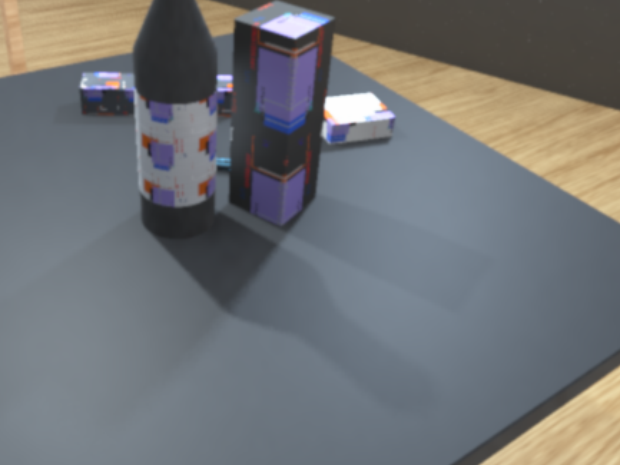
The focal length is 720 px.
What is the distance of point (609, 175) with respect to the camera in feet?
8.426

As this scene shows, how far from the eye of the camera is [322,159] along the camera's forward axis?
0.867 metres

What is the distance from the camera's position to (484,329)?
2.147ft

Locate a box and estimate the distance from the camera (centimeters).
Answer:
[357,119], 89.7 centimeters

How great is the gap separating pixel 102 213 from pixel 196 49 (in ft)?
0.731

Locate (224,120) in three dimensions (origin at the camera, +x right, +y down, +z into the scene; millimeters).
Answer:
(-111, -145, 923)

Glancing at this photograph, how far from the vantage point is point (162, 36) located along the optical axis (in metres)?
0.601

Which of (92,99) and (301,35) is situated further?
(92,99)

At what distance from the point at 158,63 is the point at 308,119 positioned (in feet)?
0.549

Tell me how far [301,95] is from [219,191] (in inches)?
6.73

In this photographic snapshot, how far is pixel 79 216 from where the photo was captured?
733 millimetres

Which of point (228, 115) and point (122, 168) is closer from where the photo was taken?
point (122, 168)

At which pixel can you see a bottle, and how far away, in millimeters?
[175, 95], 623 millimeters

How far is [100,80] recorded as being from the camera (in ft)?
2.955

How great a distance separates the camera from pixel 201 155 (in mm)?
672

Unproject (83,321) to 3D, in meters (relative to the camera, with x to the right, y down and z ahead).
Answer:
(-0.194, 0.076, 0.617)

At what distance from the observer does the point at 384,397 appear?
0.582 m

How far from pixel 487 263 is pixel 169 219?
32.0 cm
